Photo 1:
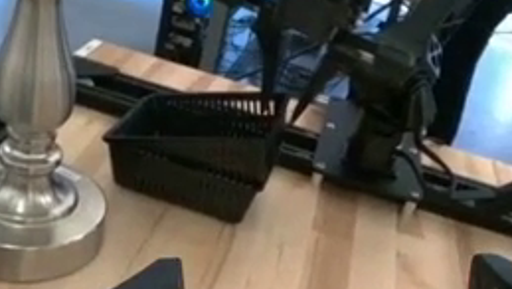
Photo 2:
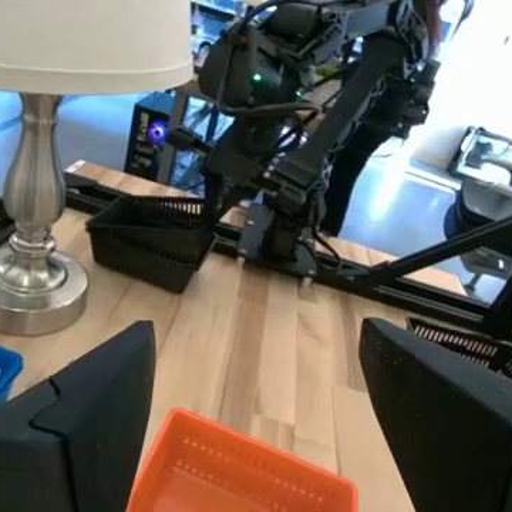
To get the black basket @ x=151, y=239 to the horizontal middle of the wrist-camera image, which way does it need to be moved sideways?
right
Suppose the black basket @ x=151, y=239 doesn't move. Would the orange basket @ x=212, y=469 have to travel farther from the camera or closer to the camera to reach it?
farther
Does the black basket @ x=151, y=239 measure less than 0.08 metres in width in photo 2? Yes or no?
no
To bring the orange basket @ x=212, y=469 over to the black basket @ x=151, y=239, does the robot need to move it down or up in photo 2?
up
